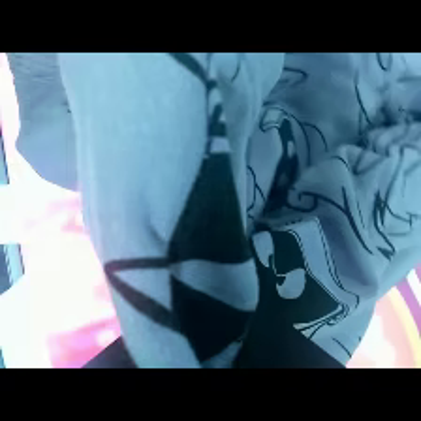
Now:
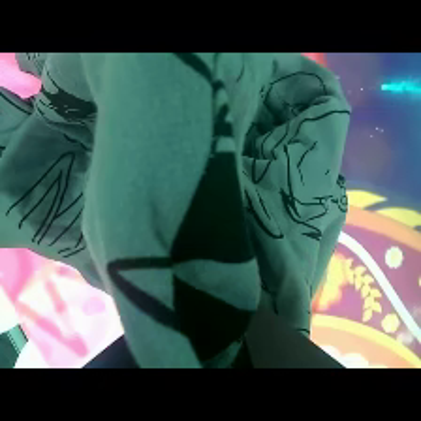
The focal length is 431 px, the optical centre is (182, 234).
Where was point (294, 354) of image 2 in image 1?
on the gripper
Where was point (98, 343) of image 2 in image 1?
[92, 319]
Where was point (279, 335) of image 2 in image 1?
on the gripper
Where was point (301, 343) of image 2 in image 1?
on the gripper
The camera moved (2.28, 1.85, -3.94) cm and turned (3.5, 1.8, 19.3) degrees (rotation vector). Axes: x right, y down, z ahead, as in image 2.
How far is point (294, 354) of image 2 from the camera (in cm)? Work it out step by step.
In image 1: it moves with the camera, so can't triangulate
Estimated depth ≈ 11.0 cm
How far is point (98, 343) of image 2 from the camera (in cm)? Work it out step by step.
In image 1: (92, 319)
Lens distortion: small
Corrected for the turn = (92, 319) rotated by (-3.5, -1.8, -19.3) degrees = (115, 375)
Parallax in y = 375 - 343 = 32 px
Pixels from centre = 375 - 234 = 141 px
Depth = (focal length · move down - pixels from centre · move ahead) / parallax = (431 · 1.85 - 141 · (-3.94)) / 32 = (797.35 - (-555.54)) / 32 = 1352.89 / 32 = 42.3 cm
